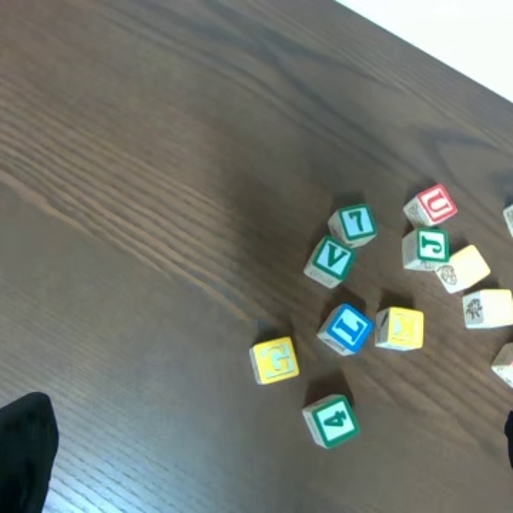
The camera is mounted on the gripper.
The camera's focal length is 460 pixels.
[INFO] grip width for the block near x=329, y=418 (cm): 3.5
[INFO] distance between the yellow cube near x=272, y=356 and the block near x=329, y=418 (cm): 6.3
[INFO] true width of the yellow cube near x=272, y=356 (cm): 3.3
